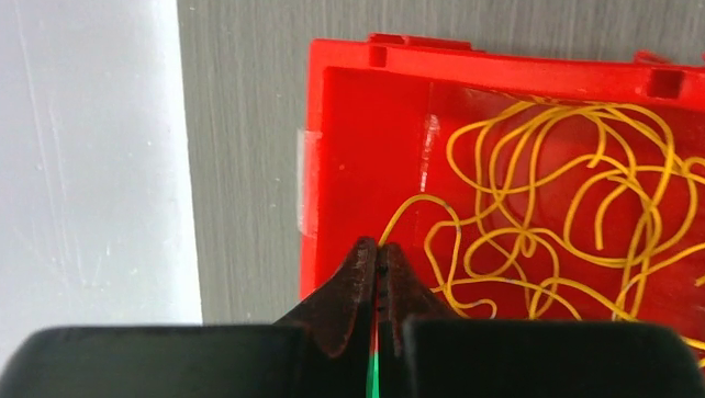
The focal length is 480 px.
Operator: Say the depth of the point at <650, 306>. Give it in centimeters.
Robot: around 18.6 centimeters
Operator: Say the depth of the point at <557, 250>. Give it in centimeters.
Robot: around 20.7 centimeters
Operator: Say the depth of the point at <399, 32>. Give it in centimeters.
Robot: around 24.4 centimeters
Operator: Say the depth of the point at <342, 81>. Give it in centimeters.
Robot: around 18.8 centimeters
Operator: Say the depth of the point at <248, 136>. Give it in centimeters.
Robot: around 34.5 centimeters
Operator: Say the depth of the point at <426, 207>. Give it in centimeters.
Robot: around 24.8 centimeters
